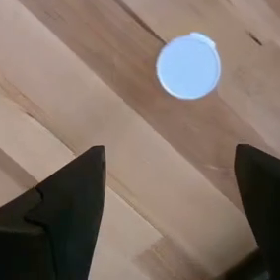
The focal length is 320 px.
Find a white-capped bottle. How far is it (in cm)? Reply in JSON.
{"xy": [188, 66], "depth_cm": 13.3}
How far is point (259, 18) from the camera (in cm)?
18.2
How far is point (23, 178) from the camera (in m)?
0.229
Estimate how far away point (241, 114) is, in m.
0.199
